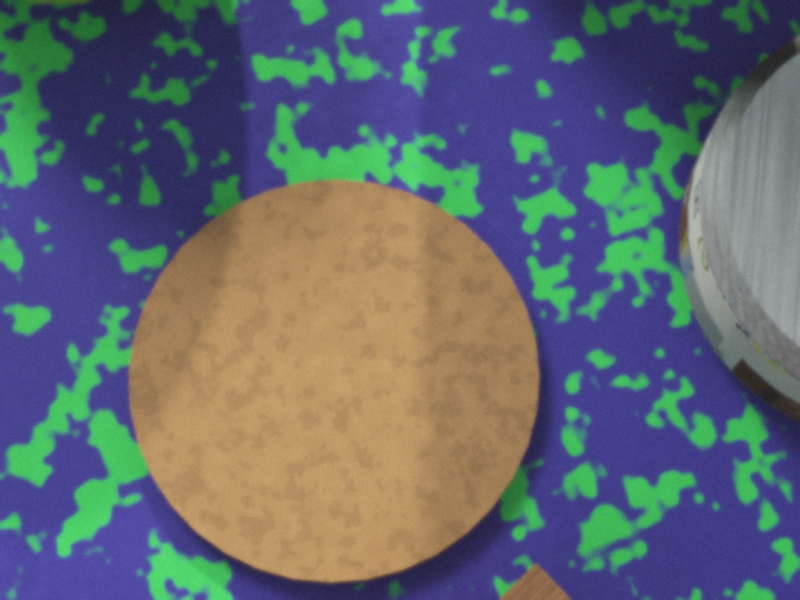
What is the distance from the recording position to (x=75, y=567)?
0.350m

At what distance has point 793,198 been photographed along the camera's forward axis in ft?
1.093

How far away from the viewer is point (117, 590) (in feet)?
1.146

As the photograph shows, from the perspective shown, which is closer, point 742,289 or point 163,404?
point 742,289

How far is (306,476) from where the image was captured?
351mm

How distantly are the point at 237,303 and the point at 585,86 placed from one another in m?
0.091

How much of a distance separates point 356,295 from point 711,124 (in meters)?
0.088

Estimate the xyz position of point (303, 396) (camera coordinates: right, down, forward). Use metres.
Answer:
(-0.020, 0.020, 0.355)

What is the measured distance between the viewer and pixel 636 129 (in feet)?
1.227

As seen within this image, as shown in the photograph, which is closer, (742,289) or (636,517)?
(742,289)

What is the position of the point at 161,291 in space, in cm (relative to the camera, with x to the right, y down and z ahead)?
(-5.1, -0.2, 36.1)

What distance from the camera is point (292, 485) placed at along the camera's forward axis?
35.0 centimetres

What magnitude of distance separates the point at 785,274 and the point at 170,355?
0.418ft

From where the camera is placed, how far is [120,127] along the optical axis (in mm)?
375

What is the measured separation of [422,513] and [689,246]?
7.8 cm

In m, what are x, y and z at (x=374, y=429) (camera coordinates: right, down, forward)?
(-0.005, 0.027, 0.353)

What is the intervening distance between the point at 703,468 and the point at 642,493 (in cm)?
1.4

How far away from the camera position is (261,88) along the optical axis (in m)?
0.377

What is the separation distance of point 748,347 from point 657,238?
0.135 feet

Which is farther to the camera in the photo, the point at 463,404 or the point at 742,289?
the point at 463,404

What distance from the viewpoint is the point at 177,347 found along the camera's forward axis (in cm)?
35.8
